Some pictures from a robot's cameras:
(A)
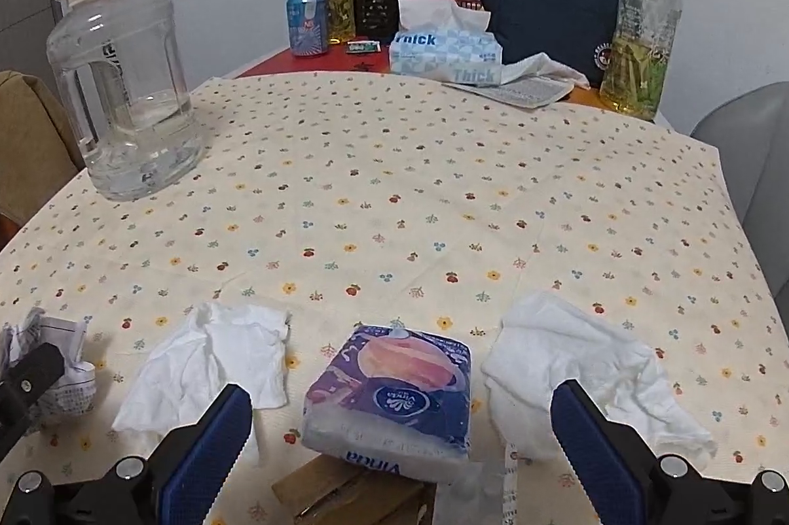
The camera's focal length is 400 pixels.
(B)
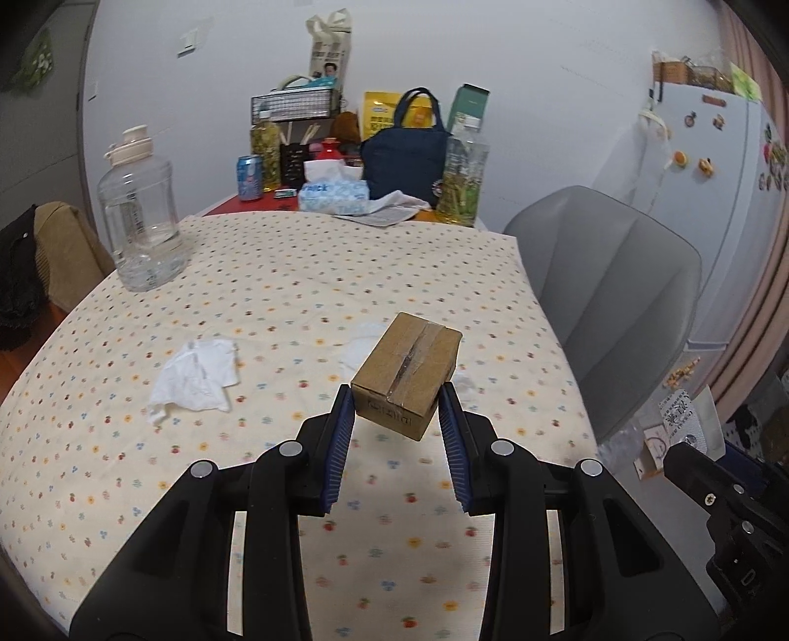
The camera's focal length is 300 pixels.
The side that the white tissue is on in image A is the left.
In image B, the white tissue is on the left.
